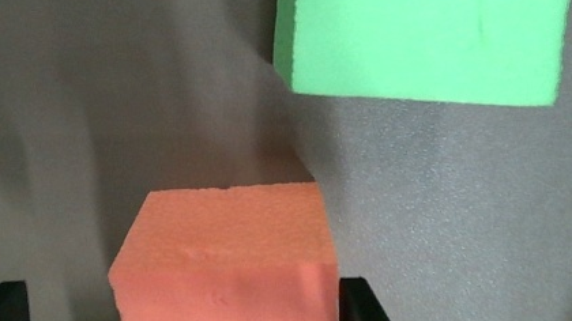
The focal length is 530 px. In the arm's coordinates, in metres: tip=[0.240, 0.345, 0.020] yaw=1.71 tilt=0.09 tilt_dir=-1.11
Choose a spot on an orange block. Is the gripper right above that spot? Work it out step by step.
Orange block: pixel (224, 274)
Spot straight below the gripper: (184, 287)
Gap right in the picture ~ 0.014 m
Gap up in the picture ~ 0.020 m
Picture right, in the arm's axes = (cos(yaw), sin(yaw)) = (cos(1.71), sin(1.71)) = (-0.139, 0.990)
Picture up, in the arm's axes = (-sin(yaw), cos(yaw)) = (-0.990, -0.139)
Move = gap right * picture right + gap up * picture up = 0.014 * (-0.139, 0.990) + 0.020 * (-0.990, -0.139) = (-0.022, 0.011) m
Target = tip + move = (0.240, 0.345) + (-0.022, 0.011) = (0.218, 0.356) m
Length of the move = sqrt((-0.022)**2 + 0.011**2) = 0.025 m
Lined up (within 0.02 m)? 0.025 >= 0.02, so no
